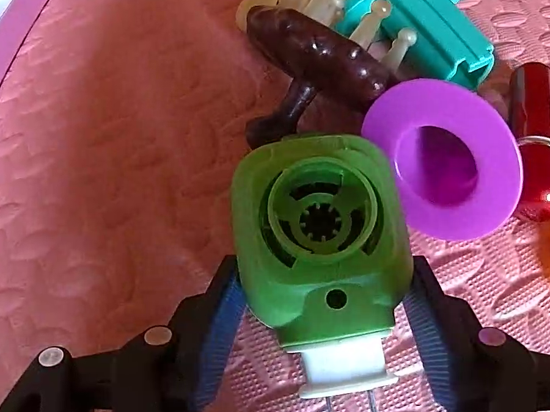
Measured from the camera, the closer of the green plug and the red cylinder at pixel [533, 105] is the green plug.
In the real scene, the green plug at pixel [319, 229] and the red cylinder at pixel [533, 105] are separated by 9.9 cm, point to point.
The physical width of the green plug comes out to 4.6 cm.
